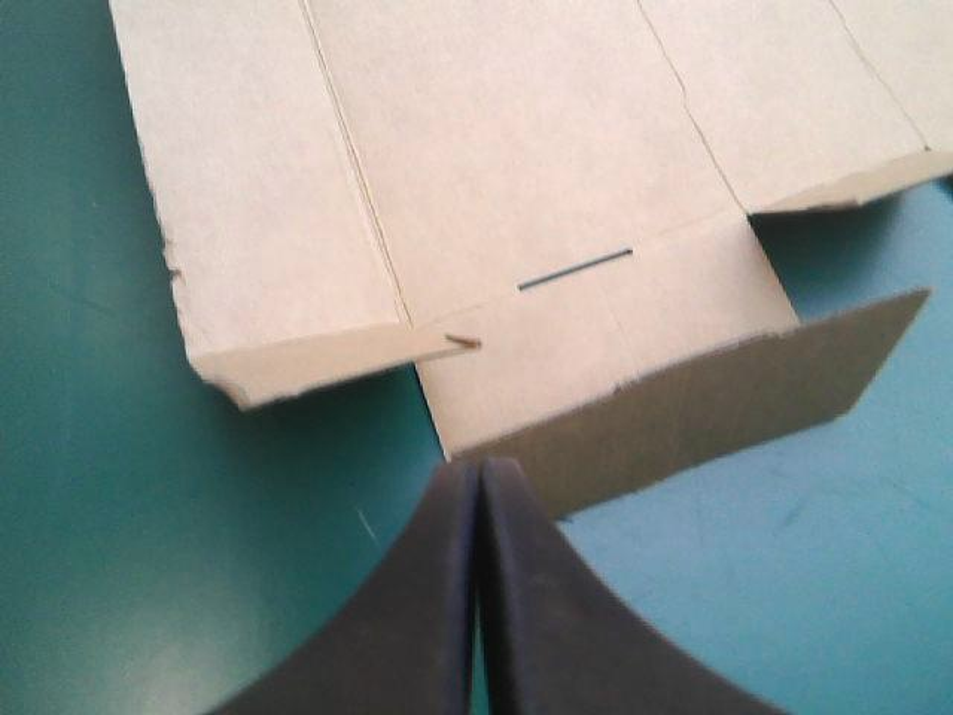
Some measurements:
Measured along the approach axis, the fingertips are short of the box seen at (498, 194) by 264 mm.
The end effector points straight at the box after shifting 14 mm right and 1 mm up.
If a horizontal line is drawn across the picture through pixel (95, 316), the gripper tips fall below it.
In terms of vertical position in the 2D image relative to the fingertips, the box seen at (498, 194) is further up.
